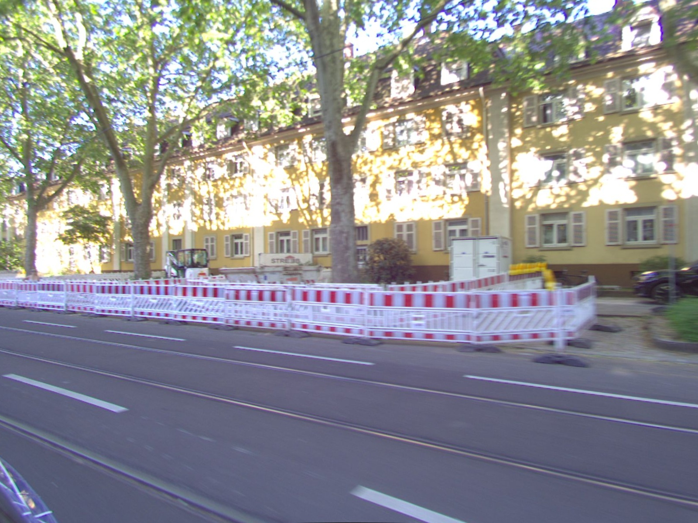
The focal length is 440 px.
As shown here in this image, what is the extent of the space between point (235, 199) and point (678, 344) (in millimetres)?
29160

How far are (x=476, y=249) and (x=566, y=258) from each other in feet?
16.2

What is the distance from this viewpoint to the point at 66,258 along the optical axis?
45972 millimetres

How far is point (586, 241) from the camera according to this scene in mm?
19998

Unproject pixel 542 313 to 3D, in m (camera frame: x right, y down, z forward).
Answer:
(3.62, 0.95, 8.09)

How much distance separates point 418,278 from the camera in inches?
946

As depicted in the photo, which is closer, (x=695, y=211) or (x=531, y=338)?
(x=531, y=338)

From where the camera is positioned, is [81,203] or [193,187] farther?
[81,203]

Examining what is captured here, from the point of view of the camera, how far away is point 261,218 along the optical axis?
100 feet

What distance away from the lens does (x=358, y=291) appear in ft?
34.6

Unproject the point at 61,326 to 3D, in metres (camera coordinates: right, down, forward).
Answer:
(-8.23, 1.80, 12.56)

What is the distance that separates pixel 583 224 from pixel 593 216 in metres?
0.54

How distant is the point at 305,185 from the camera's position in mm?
28524

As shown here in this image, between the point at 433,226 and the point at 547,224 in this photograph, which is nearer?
the point at 547,224

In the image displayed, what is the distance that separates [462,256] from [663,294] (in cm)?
780

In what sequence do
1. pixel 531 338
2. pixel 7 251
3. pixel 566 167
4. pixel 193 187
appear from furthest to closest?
pixel 7 251, pixel 193 187, pixel 566 167, pixel 531 338

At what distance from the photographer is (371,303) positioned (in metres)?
8.65

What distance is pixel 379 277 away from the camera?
73.2 ft

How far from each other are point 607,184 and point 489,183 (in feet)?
17.1

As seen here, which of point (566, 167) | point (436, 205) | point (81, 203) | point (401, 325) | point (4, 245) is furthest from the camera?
point (4, 245)

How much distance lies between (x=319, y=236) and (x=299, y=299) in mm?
18815

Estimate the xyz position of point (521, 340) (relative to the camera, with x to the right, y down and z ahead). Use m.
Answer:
(3.19, 1.42, 8.01)

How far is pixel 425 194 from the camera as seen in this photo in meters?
23.8
